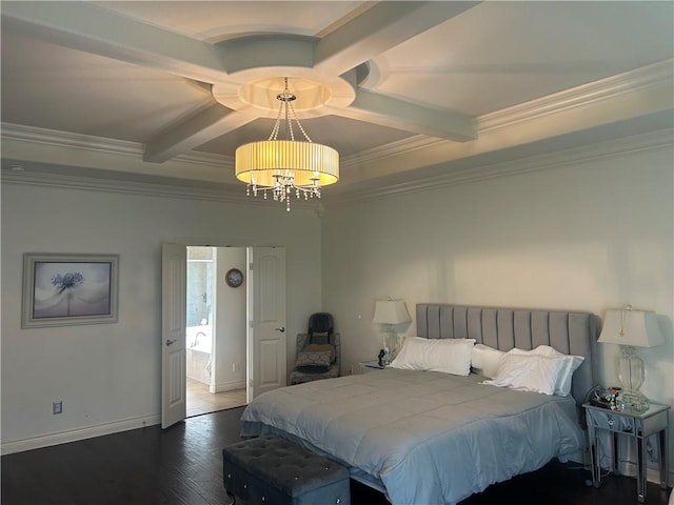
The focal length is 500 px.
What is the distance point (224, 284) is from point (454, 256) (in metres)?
3.62

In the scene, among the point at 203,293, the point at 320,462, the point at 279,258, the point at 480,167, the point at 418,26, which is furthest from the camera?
the point at 203,293

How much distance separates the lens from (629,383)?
402 cm

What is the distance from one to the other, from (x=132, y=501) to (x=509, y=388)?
3095mm

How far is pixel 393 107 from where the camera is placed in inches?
150

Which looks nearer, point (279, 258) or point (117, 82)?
point (117, 82)

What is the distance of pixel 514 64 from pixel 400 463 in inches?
103

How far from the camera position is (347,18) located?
8.62ft

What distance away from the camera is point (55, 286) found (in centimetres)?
511

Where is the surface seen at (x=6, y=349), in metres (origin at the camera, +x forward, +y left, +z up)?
(4.84, 3.19, -0.94)

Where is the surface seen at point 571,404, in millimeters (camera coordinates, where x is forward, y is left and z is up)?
(4074, -1906, -1238)

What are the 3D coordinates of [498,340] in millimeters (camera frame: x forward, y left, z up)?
(4859, -1568, -853)

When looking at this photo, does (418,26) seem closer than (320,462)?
Yes

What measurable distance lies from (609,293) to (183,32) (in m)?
3.78

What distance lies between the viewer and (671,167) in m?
3.88

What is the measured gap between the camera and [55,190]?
5.14 meters

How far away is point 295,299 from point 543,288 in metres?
3.51

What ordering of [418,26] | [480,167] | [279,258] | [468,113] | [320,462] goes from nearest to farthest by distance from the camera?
[418,26], [320,462], [468,113], [480,167], [279,258]

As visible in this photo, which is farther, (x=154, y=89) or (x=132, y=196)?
(x=132, y=196)

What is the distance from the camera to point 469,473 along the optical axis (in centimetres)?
319

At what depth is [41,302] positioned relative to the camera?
5.02 m

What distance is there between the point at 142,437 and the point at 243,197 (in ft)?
9.97

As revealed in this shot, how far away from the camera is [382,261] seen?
633cm
